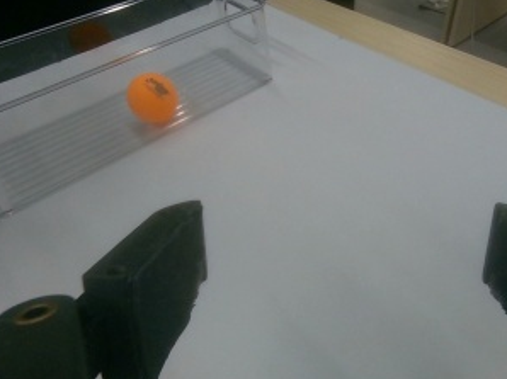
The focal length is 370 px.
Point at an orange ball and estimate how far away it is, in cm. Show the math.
Position in the image: (152, 94)
Endpoints: (126, 99), (177, 99)
Apparent size = 177 - 126 = 51 px
True size: about 3.9 cm
Depth = focal length * true size / apparent size = 370 * 3.9 / 51 = 28.3 cm
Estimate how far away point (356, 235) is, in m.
0.239
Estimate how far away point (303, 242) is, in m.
0.238
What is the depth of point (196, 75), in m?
0.320
